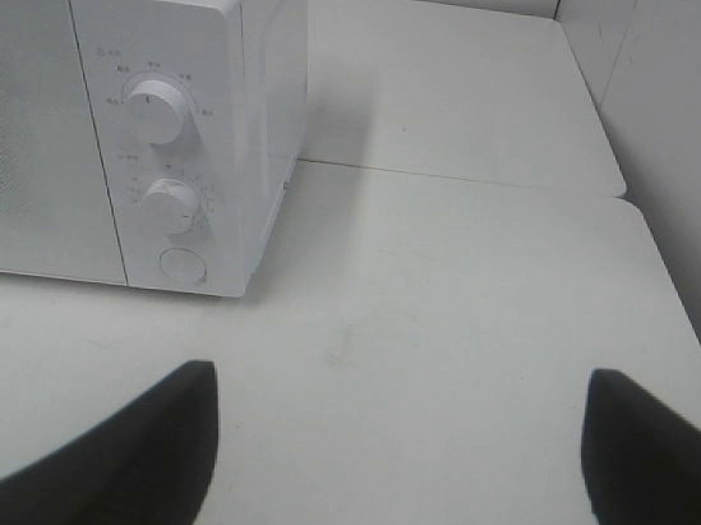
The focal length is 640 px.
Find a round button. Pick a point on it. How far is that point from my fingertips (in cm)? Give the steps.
Where the fingertips would meet: at (410, 408), depth ≈ 12.0 cm
Round button: at (183, 266), depth ≈ 49.5 cm
Forward = object depth − fingertip depth = 49.5 − 12.0 = 37.5 cm
Right of the fingertips ≈ -17.5 cm
Down from the fingertips ≈ -1.3 cm
Total distance = √(forward² + right² + down²) = √(37.5² + (-17.5)² + (-1.3)²) = 41.4 cm
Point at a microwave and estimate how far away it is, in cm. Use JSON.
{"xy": [155, 74], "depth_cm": 40.1}
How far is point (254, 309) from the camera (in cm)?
52.5
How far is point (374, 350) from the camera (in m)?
0.502
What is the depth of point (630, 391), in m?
0.111
